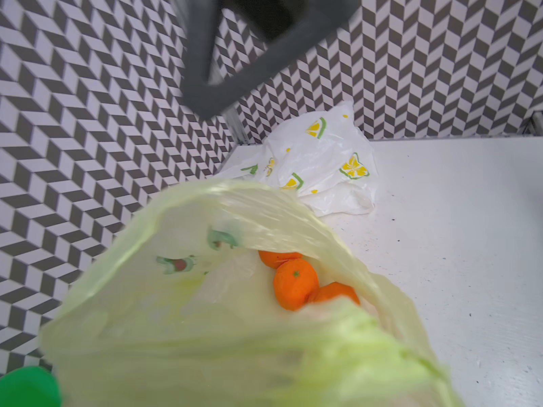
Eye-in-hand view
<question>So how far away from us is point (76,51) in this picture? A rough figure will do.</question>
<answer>I'd estimate 15in.</answer>
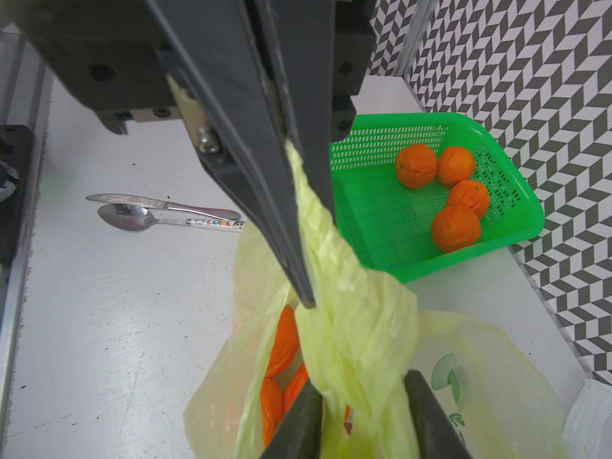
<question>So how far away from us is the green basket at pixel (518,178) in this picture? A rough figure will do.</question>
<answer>I'd estimate 16in.</answer>
